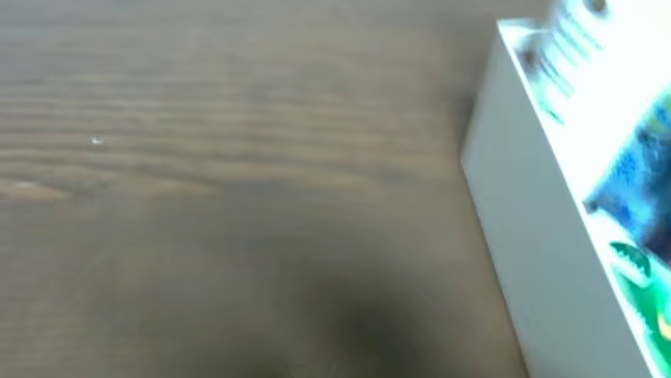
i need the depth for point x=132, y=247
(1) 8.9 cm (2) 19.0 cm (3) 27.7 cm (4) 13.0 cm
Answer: 3
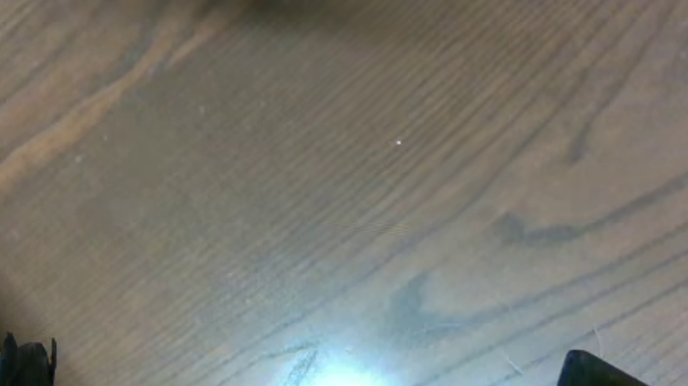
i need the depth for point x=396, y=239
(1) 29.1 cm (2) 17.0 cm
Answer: 1
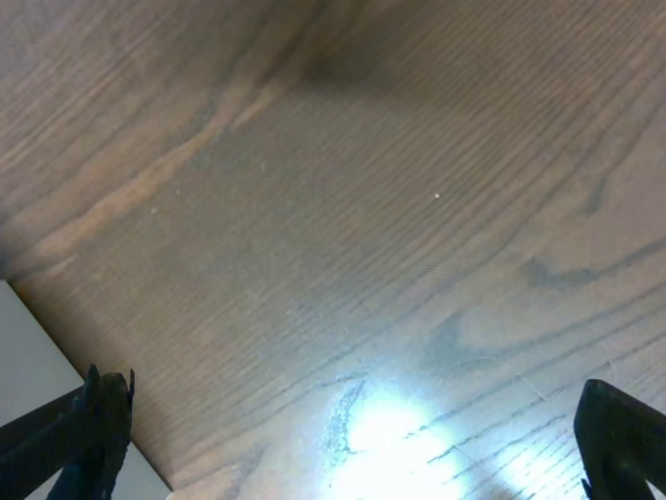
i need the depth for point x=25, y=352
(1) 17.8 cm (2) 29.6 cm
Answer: 2
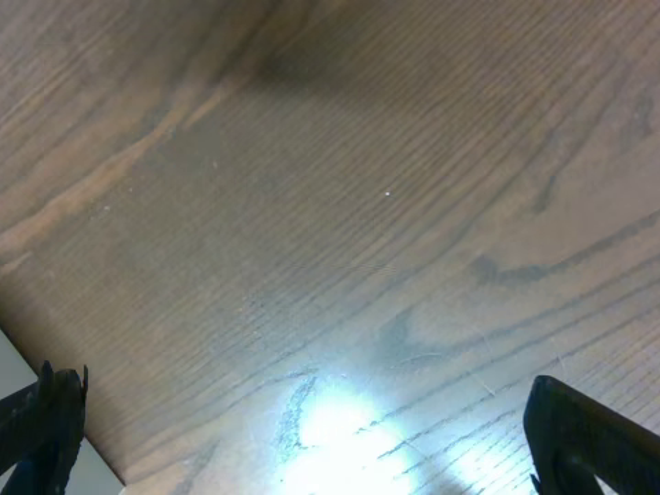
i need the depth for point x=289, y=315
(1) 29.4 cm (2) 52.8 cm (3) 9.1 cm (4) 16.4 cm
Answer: 1
